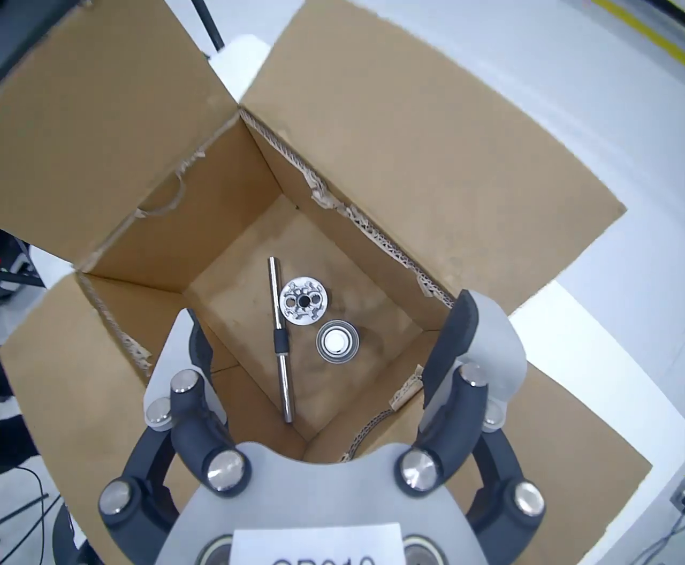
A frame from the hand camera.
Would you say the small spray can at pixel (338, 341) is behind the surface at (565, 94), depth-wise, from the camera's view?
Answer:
No
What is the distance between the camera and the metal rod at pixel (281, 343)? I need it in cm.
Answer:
34.8 cm, roughly.
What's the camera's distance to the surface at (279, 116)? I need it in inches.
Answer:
I'd estimate 9.1 in.
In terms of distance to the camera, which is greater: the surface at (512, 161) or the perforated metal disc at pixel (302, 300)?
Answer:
The perforated metal disc at pixel (302, 300), it's more distant.
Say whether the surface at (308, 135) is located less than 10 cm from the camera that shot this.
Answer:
No
